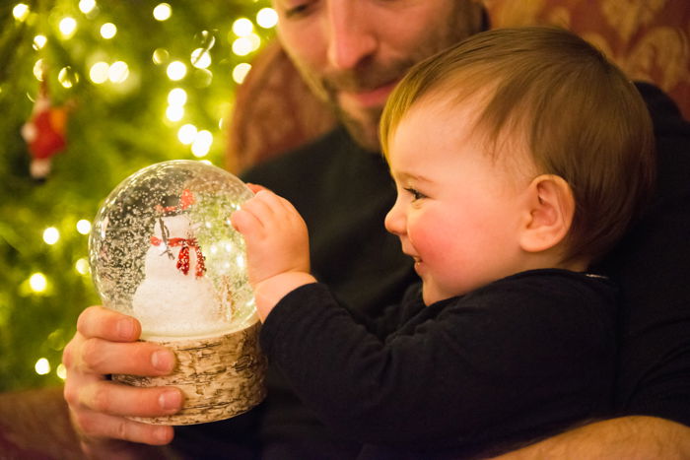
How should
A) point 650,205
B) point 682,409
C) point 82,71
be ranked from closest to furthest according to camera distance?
1. point 682,409
2. point 650,205
3. point 82,71

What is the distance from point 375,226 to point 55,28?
1272 mm

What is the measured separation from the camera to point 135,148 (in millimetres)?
2332

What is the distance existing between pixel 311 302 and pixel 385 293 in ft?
1.31

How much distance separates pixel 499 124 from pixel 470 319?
0.81 feet

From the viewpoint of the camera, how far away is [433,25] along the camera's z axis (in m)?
1.34

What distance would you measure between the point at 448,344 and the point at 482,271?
143 mm

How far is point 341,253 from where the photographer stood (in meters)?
1.38

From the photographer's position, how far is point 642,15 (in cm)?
132

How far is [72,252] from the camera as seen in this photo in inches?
90.1

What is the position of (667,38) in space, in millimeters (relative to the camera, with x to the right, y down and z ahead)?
(610, -361, 1297)

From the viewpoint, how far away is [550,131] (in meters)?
0.85

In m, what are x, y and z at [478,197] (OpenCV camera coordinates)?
(0.17, -0.04, 0.87)

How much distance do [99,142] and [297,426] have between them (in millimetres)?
1364

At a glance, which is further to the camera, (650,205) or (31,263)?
(31,263)

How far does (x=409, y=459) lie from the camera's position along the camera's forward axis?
0.89 metres

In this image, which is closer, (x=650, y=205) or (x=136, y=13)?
(x=650, y=205)

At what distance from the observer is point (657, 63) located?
51.7 inches

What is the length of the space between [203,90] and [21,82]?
0.71 meters

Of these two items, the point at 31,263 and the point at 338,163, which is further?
the point at 31,263

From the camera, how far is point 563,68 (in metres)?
0.88

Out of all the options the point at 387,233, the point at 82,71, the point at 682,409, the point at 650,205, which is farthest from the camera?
the point at 82,71

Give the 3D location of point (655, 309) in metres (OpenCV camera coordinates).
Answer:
(0.40, 0.10, 0.89)
